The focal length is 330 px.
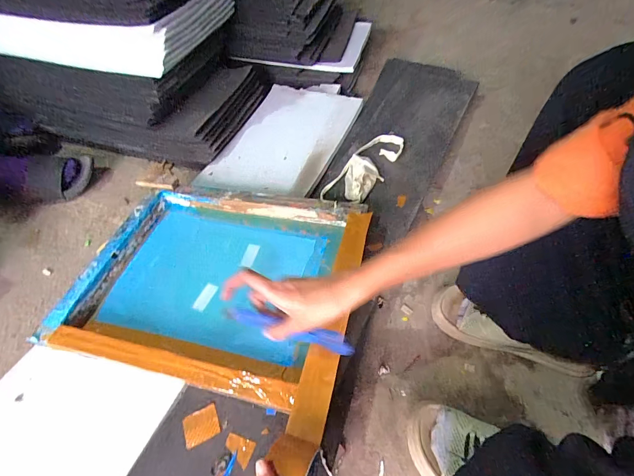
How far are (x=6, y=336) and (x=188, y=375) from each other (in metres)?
0.426

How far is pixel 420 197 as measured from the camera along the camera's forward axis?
28.63 inches

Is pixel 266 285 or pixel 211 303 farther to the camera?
pixel 211 303

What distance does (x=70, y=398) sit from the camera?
1.623 feet

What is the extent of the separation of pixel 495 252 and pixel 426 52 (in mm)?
1322

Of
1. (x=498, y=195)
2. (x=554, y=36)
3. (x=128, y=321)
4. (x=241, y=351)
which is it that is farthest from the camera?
(x=554, y=36)

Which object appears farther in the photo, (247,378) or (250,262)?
(250,262)

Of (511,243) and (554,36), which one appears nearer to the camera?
(511,243)

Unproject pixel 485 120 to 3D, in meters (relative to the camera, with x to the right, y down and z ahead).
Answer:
(0.481, -0.334, 0.950)

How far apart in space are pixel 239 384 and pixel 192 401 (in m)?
0.086

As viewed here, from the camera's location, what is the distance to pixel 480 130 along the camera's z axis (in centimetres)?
92.9

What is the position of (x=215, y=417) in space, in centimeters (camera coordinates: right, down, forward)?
(-13.9, 24.7, 45.8)

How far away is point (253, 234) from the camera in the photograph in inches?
25.42

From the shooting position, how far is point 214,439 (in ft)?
1.449

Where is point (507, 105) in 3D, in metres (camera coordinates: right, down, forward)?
(0.569, -0.394, 0.994)

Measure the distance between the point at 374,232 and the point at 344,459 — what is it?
0.368 meters

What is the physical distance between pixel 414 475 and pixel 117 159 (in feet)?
3.177

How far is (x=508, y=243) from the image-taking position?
329mm

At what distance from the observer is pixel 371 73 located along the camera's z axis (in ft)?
3.892

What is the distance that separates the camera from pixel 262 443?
439 millimetres

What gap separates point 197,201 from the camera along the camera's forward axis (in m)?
0.689

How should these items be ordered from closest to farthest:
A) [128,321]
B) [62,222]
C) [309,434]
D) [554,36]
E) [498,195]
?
[498,195], [309,434], [128,321], [62,222], [554,36]

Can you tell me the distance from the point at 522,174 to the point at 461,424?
34.1 centimetres
